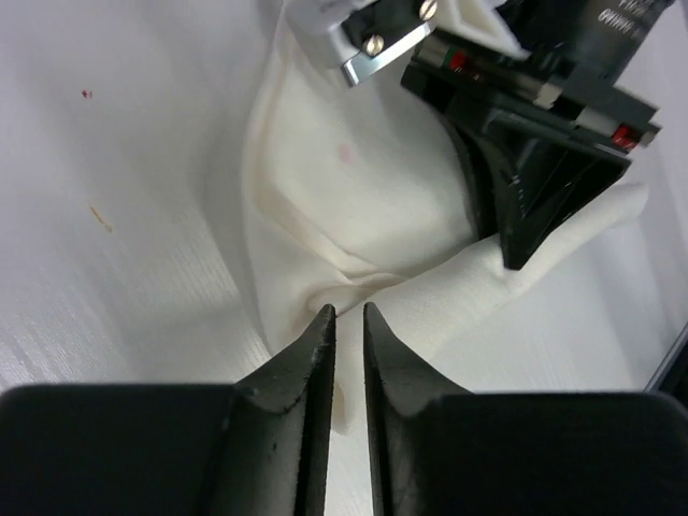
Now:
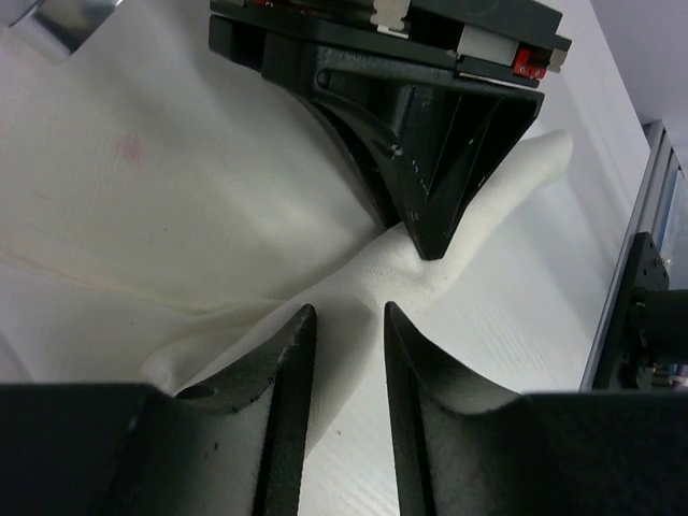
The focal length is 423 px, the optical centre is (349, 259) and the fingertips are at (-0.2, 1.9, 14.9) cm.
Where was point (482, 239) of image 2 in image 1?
[555, 260]
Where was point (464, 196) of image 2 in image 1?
[552, 225]
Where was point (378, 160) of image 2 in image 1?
[497, 184]
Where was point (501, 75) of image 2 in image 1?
[602, 142]
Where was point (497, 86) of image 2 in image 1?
[597, 150]
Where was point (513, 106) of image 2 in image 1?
[604, 166]
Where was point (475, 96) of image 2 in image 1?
[579, 153]
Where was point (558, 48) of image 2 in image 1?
[650, 131]
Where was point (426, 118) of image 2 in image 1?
[539, 162]
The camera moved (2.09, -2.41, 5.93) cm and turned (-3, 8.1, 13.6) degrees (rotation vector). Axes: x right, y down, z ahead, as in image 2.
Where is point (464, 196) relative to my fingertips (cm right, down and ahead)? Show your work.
Match in image 1: (552, 225)
Lens distortion: small
With the camera's turn undone = (552, 225) rotated by (3, -8.1, -13.6) degrees = (469, 167)
Shift in y = 167 - 196 = -29 px
Pixels from centre = 167 - 259 = -92 px
Depth = (focal length * move down - pixels from centre * move ahead) / shift = (423 * (-2.41) - (-92) * 5.93) / (-29) = (-1019.43 - (-545.56)) / (-29) = -473.87 / (-29) = 16.3 cm
Right of the camera = (x - centre x) * depth / focal length = (464 - 349) * 16.3 / 423 = 4.4 cm
Down from the camera = (y - centre y) * depth / focal length = (196 - 259) * 16.3 / 423 = -2.4 cm
Offset = (right, down, depth) - fingertips = (4.4, -2.4, 16.3) - (-0.2, 1.9, 14.9) = (4.6, -4.3, 1.4) cm
Between the fingers? no
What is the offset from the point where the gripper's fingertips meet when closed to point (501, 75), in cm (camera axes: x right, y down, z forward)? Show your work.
Match in image 1: (602, 142)
Lens distortion: small
With the camera's turn undone = (602, 142) rotated by (3, -8.1, -13.6) degrees = (496, 79)
Shift in x = 496 - 501 = -5 px, too small to triangulate
Estimated depth: about 13.2 cm
Right of the camera = (x - centre x) * depth / focal length = (501 - 349) * 13.2 / 423 = 4.7 cm
Down from the camera = (y - centre y) * depth / focal length = (75 - 259) * 13.2 / 423 = -5.7 cm
Offset = (right, down, depth) - fingertips = (4.7, -5.7, 13.2) - (-0.2, 1.9, 14.9) = (4.9, -7.6, -1.7) cm
Between the fingers? no
